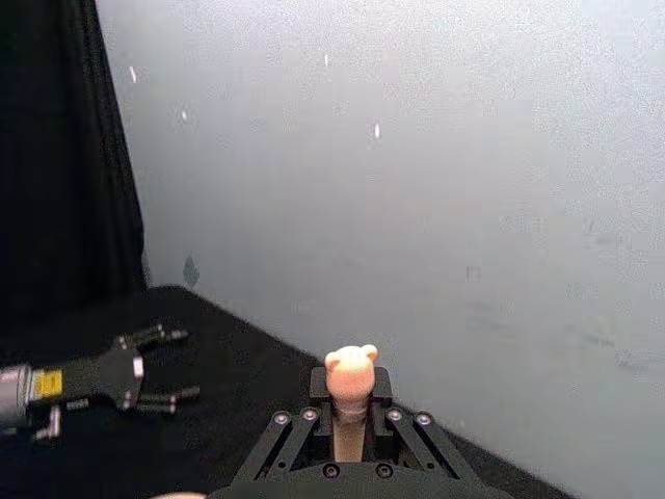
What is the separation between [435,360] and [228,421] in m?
0.280

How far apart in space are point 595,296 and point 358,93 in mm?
331

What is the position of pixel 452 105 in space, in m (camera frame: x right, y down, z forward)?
(0.125, -0.147, 0.416)

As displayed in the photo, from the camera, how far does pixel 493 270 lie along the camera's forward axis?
433mm

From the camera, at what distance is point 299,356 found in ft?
2.185

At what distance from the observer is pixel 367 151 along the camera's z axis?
501 millimetres

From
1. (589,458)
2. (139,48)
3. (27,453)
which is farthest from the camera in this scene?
(139,48)

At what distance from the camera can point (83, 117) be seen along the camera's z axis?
87.5 centimetres

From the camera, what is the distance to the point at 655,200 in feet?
1.070

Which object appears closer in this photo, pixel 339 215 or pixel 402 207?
pixel 402 207

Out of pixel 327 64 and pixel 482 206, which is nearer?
pixel 482 206

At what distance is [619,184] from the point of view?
1.113 ft

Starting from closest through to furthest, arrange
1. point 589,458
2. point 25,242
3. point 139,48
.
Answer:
point 589,458
point 139,48
point 25,242

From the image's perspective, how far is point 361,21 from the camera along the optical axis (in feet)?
1.511

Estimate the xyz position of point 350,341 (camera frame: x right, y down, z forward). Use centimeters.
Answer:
(3.0, 13.6, 60.7)

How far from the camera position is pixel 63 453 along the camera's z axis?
1.562 feet

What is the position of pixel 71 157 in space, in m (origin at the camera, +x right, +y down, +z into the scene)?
(-0.570, -0.203, 0.893)

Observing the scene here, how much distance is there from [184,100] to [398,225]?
0.482m

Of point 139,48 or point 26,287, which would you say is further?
point 26,287

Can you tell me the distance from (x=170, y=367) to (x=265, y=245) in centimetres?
24.5

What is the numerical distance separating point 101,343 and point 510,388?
2.146ft

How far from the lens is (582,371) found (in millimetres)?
397

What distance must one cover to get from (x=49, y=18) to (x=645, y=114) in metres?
1.017
